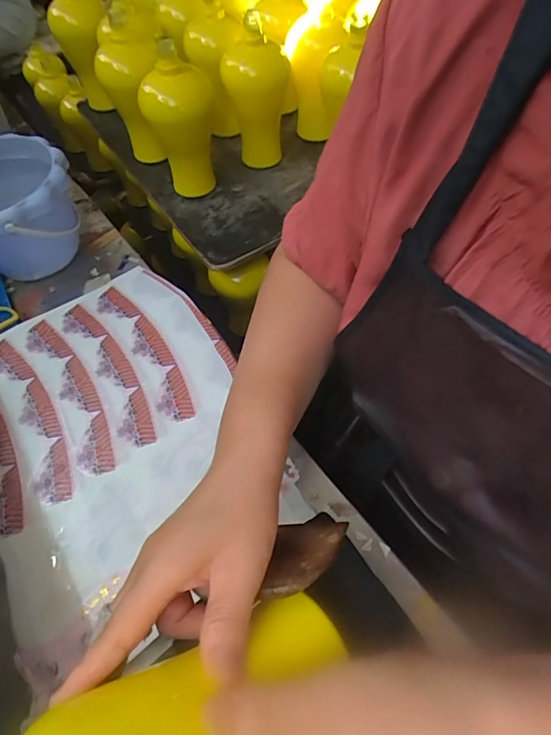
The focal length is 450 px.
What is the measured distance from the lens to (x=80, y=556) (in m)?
0.38

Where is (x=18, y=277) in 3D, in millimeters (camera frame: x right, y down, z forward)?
(-321, -112, 558)

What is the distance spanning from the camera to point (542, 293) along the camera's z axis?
0.22 meters

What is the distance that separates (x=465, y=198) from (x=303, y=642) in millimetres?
241

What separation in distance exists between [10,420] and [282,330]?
12.08 inches

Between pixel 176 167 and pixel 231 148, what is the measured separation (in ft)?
0.44

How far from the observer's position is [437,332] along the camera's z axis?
0.825 ft

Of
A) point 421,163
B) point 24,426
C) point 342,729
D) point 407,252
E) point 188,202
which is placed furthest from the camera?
point 188,202

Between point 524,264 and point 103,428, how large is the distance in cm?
38.1

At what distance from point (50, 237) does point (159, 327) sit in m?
0.16

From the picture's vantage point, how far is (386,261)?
27.5cm

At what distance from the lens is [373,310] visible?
0.965 ft

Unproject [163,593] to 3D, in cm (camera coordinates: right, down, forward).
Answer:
(-5.7, 11.5, 23.0)

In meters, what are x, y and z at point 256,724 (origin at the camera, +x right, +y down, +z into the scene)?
(-0.008, 0.159, 0.201)

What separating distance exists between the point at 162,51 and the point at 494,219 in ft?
1.81

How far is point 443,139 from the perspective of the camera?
225 mm

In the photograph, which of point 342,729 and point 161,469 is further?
point 161,469

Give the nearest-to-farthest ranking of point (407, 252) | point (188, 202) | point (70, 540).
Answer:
point (407, 252) < point (70, 540) < point (188, 202)

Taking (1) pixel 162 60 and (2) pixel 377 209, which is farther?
(1) pixel 162 60

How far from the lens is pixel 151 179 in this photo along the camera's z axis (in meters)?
0.77

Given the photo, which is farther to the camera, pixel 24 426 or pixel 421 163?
pixel 24 426

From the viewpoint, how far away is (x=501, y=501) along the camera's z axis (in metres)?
0.26

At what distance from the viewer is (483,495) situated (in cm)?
26.8
